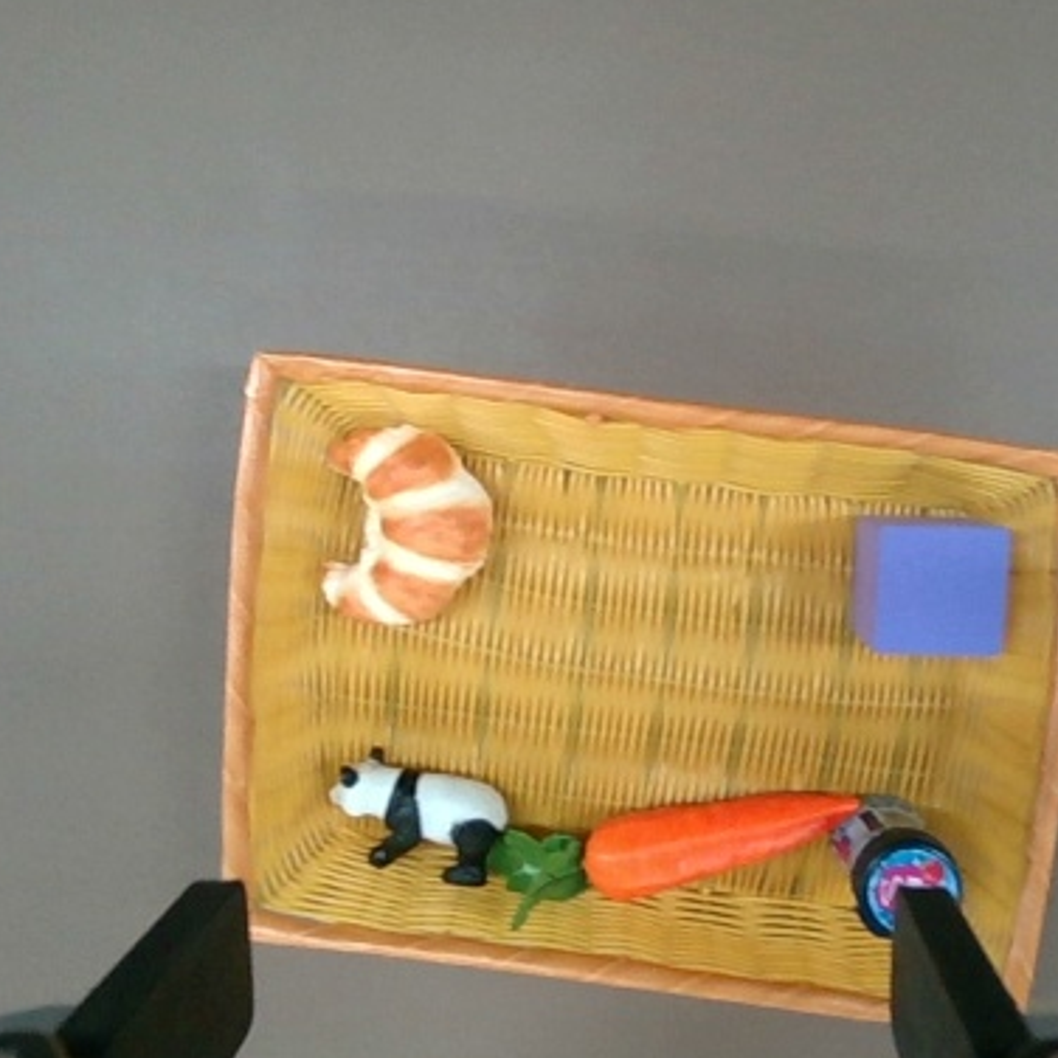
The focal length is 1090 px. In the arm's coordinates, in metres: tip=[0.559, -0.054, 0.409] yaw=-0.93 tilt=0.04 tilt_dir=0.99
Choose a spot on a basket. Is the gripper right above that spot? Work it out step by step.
Basket: pixel (651, 645)
Spot straight below the gripper: (632, 617)
Offset right in the picture ≈ 0.010 m
Offset up in the picture ≈ -0.015 m
Picture right, in the arm's axes = (cos(yaw), sin(yaw)) = (cos(-0.93), sin(-0.93)) = (0.598, -0.802)
Picture up, in the arm's axes = (-sin(yaw), cos(yaw)) = (0.802, 0.598)
Move = offset right × picture right + offset up × picture up = 0.010 × (0.598, -0.802) + (-0.015) × (0.802, 0.598) = (-0.006, -0.017) m
New position = tip + move = (0.559, -0.054) + (-0.006, -0.017) = (0.553, -0.071) m
Length of the move = √((-0.006)² + (-0.017)²) = 0.018 m
Lined up (within 0.02 m)? 0.018 < 0.02, so yes
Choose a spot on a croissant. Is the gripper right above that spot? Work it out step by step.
Croissant: pixel (426, 533)
Spot straight below the gripper: (632, 617)
Offset right in the picture ≈ -0.096 m
Offset up in the picture ≈ 0.048 m
Picture right, in the arm's axes = (cos(yaw), sin(yaw)) = (cos(-0.93), sin(-0.93)) = (0.598, -0.802)
Picture up, in the arm's axes = (-sin(yaw), cos(yaw)) = (0.802, 0.598)
Move = offset right × picture right + offset up × picture up = -0.096 × (0.598, -0.802) + 0.048 × (0.802, 0.598) = (-0.019, 0.106) m
New position = tip + move = (0.559, -0.054) + (-0.019, 0.106) = (0.540, 0.052) m
Length of the move = √((-0.019)² + 0.106²) = 0.108 m
Lined up (within 0.02 m)? 0.108 ≥ 0.02, so no
